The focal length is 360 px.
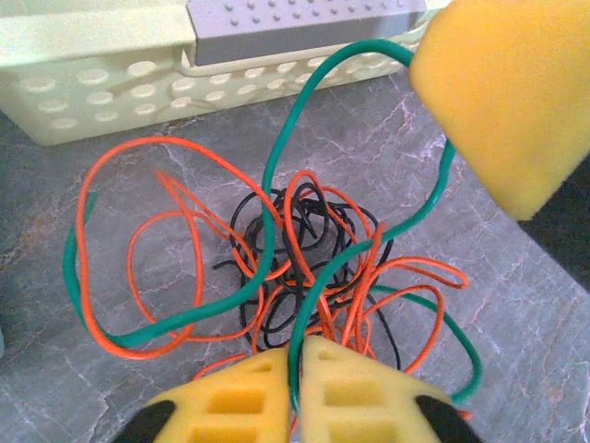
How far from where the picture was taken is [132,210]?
0.515ft

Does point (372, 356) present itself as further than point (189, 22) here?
Yes

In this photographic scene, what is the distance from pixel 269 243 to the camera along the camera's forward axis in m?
0.126

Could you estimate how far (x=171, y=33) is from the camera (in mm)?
90

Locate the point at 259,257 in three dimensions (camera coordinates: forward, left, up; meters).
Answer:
(0.162, 0.014, -0.015)

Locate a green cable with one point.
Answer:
(267, 185)

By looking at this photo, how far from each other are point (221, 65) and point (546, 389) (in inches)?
9.75

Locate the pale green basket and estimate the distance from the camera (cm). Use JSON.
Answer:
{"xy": [92, 83], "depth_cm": 11.3}

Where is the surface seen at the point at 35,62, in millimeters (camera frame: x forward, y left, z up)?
(80, 57, 36)

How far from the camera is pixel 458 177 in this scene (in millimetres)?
219

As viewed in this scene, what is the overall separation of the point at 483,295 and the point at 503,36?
18.7 centimetres

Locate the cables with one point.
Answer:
[304,268]

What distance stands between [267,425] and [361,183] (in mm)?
155

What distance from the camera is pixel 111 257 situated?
15.1 centimetres

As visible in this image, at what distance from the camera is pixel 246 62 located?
0.127 meters

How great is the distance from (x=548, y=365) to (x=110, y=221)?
255mm

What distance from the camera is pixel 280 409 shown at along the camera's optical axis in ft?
0.202

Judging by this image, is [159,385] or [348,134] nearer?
[159,385]

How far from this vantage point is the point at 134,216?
0.157 m

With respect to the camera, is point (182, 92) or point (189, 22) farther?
point (182, 92)
